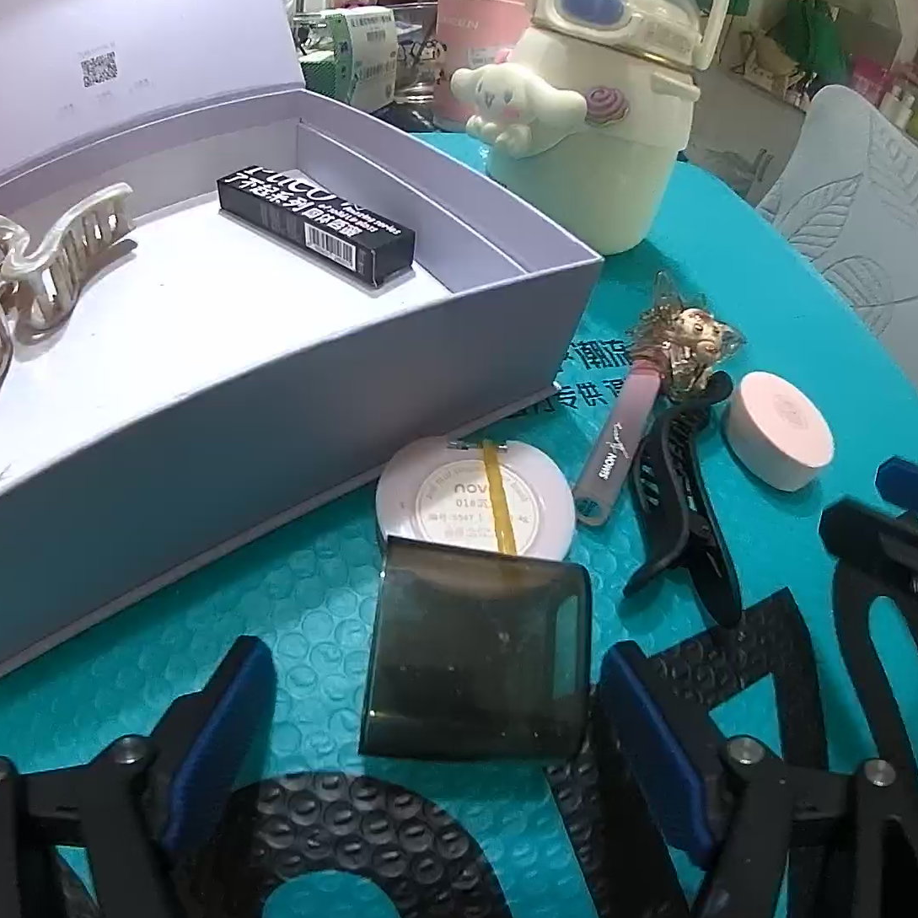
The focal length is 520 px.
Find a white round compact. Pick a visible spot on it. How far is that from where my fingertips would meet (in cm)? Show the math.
Where the fingertips would meet: at (430, 639), depth ~ 13.1 cm
White round compact: at (475, 496), depth ~ 13.8 cm
Ahead = object depth - fingertip depth = 13.8 - 13.1 = 0.7 cm
Right of the fingertips ~ 1.2 cm
Down from the fingertips ~ -3.7 cm
Straight-line distance = sqrt(ahead**2 + right**2 + down**2) = sqrt(0.7**2 + 1.2**2 + (-3.7)**2) = 4.0 cm
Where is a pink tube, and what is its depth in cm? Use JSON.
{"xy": [620, 441], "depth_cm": 15.5}
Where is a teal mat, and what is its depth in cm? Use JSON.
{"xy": [299, 609], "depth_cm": 12.8}
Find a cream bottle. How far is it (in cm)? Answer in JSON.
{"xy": [603, 121], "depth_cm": 16.3}
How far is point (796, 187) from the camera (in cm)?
34.9
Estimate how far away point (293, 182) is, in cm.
20.9
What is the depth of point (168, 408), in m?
0.087
